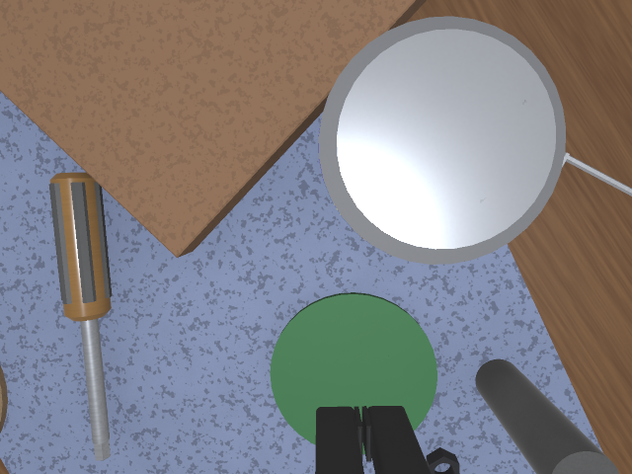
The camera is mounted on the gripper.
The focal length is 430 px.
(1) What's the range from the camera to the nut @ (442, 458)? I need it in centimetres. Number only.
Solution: 22.8
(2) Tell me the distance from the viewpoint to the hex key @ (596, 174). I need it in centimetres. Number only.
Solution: 21.6
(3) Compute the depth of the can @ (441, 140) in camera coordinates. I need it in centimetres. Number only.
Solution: 8.9
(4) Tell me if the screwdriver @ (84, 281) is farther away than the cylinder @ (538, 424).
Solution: Yes.
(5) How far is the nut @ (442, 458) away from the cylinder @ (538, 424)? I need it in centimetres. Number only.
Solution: 7.6
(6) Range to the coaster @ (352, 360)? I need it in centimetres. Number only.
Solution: 22.9
